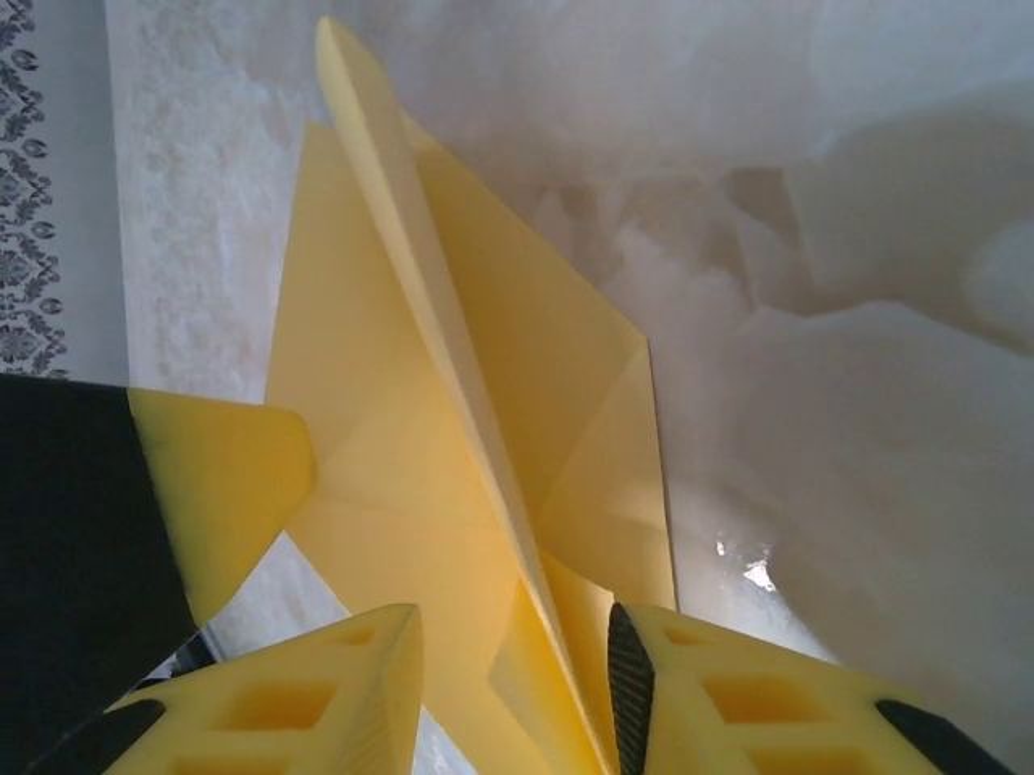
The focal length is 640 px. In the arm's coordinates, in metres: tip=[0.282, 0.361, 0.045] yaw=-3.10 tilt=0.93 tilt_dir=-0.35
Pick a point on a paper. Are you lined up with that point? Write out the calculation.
Paper: pixel (472, 391)
Where the gripper would land if lowered straight down: (667, 572)
Error right in the image ≈ -0.050 m
Error up in the image ≈ 0.029 m
Image right, in the arm's axes = (cos(yaw), sin(yaw)) = (cos(-3.10), sin(-3.10)) = (-0.999, -0.042)
Image up, in the arm's axes = (-sin(yaw), cos(yaw)) = (0.042, -0.999)
Move = error right × image right + error up × image up = -0.050 × (-0.999, -0.042) + 0.029 × (0.042, -0.999) = (0.051, -0.027) m
Goal = tip + move = (0.282, 0.361) + (0.051, -0.027) = (0.333, 0.334) m
Length of the move = √(0.051² + (-0.027)²) = 0.058 m
Lined up (within 0.02 m)? 0.058 ≥ 0.02, so no
